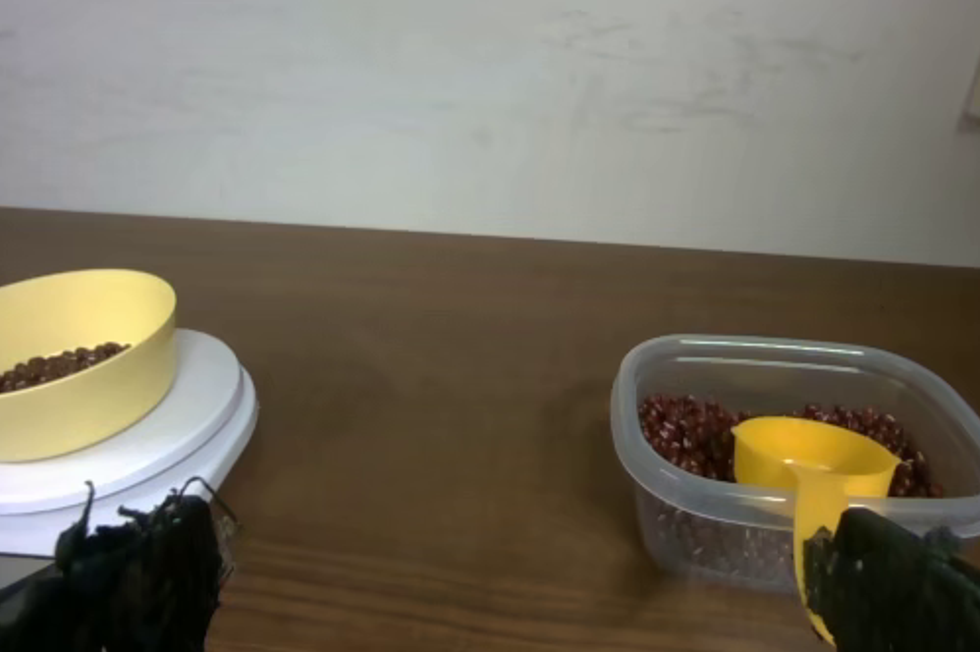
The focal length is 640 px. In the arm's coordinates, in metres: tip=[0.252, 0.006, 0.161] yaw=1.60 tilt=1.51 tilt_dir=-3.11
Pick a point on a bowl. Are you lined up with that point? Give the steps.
Bowl: pixel (42, 364)
Where the gripper would land if lowered straight down: below the image
Error right in the image ≈ -0.267 m
Error up in the image ≈ 0.218 m
Image right, in the arm's axes = (cos(yaw), sin(yaw)) = (cos(1.60), sin(1.60)) = (-0.029, 1.000)
Image up, in the arm's axes = (-sin(yaw), cos(yaw)) = (-1.000, -0.029)
Move = error right × image right + error up × image up = -0.267 × (-0.029, 1.000) + 0.218 × (-1.000, -0.029) = (-0.210, -0.273) m
Goal = tip + move = (0.252, 0.006) + (-0.210, -0.273) = (0.042, -0.267) m
Distance to move = √((-0.210)² + (-0.273)²) = 0.344 m
Lined up (within 0.02 m)? 0.344 ≥ 0.02, so no
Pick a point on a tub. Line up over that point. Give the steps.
Tub: pixel (715, 535)
Where the gripper would land if lowered straight down: below the image
Error right in the image ≈ 0.079 m
Error up in the image ≈ 0.120 m
Image right, in the arm's axes = (cos(yaw), sin(yaw)) = (cos(1.60), sin(1.60)) = (-0.029, 1.000)
Image up, in the arm's axes = (-sin(yaw), cos(yaw)) = (-1.000, -0.029)
Move = error right × image right + error up × image up = 0.079 × (-0.029, 1.000) + 0.120 × (-1.000, -0.029) = (-0.122, 0.076) m
Goal = tip + move = (0.252, 0.006) + (-0.122, 0.076) = (0.130, 0.082) m
Distance to move = √((-0.122)² + 0.076²) = 0.144 m
Lined up before the move (within 0.02 m)? 0.144 ≥ 0.02, so no
